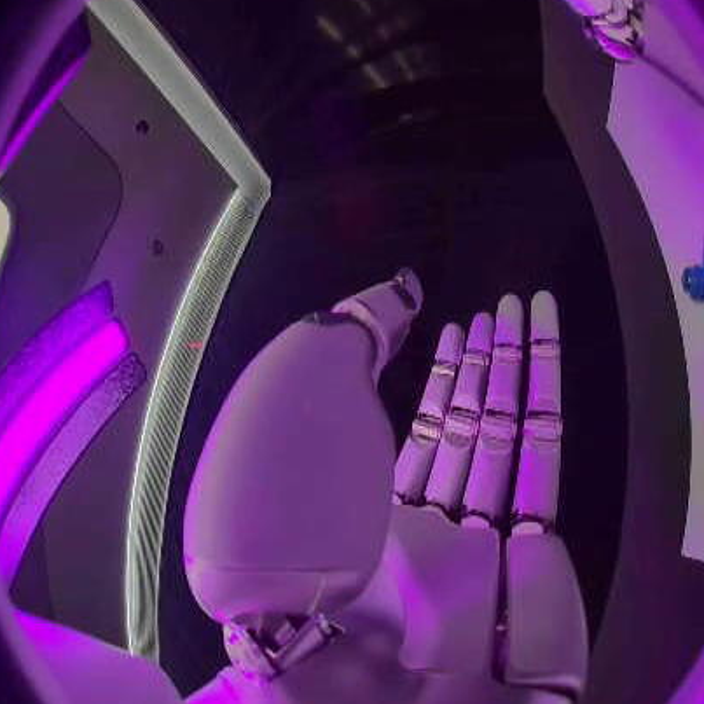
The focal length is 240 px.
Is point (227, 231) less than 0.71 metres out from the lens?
Nope
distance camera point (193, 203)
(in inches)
Depth: 57.3 inches.
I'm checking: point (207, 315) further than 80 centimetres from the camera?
Yep
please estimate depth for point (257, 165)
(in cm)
It's about 166.1 centimetres away.
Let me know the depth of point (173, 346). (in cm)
It's about 144.9 centimetres away.
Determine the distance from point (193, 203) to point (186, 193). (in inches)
It comes to 3.5 inches.
